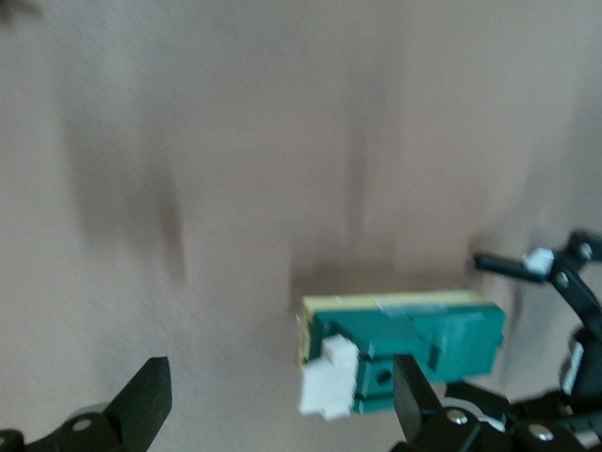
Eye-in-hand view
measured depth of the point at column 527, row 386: 30 cm
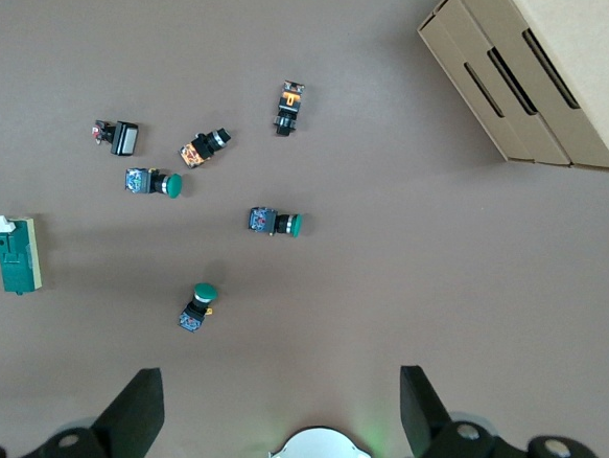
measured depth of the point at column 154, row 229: 67 cm
